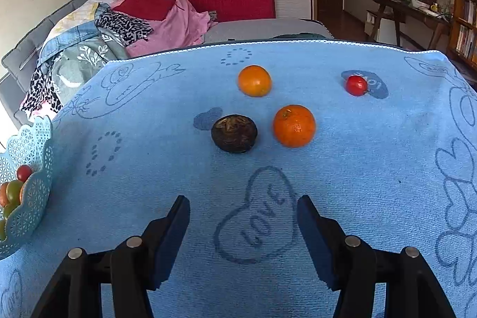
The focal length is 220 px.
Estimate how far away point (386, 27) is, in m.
1.85
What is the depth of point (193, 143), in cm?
20.5
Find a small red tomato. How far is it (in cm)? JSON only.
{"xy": [357, 86], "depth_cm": 21.7}
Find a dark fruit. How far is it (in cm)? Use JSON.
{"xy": [233, 133], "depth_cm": 18.3}
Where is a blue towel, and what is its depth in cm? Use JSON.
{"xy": [413, 161], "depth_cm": 15.6}
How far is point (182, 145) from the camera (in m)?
0.21
